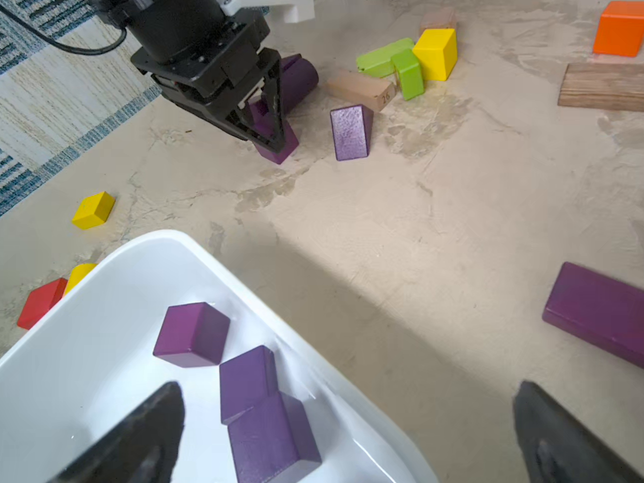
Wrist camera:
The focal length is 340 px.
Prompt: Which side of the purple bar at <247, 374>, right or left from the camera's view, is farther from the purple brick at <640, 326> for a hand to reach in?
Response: Left

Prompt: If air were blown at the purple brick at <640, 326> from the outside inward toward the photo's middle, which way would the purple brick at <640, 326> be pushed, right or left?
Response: Left

